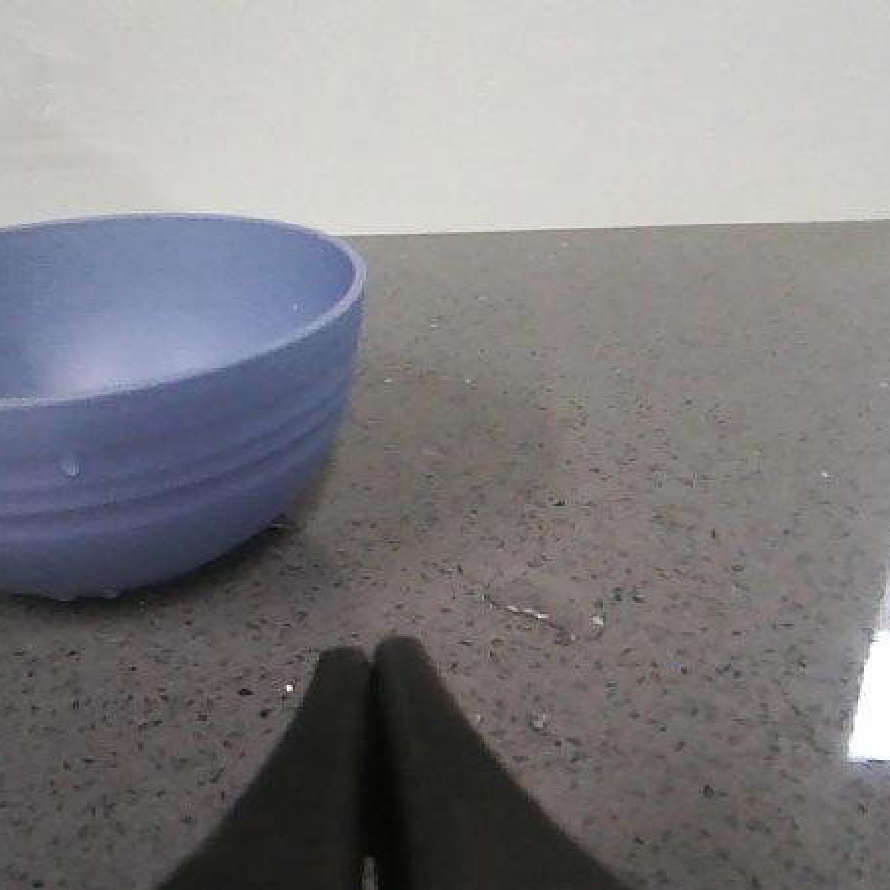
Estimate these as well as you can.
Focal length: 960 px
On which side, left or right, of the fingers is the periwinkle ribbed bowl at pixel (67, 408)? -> The side of the gripper that the periwinkle ribbed bowl is on is the left.
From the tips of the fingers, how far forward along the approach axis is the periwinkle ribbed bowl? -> Along where the gripper points, the separation between its tips and the periwinkle ribbed bowl is 7.8 cm.
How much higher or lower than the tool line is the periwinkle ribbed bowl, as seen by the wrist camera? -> In the gripper's frame, the periwinkle ribbed bowl sits relative to its pointing line, up or down, at 1.4 cm up.
